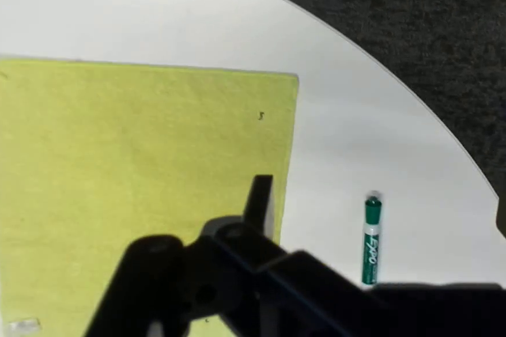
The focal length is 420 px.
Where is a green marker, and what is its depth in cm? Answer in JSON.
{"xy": [371, 229], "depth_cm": 48.1}
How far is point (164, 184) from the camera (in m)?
0.461
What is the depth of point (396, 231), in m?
0.483
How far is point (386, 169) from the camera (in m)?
0.461
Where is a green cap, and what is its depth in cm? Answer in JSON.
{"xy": [373, 203], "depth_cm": 47.0}
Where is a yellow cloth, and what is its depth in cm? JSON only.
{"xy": [130, 146], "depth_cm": 44.8}
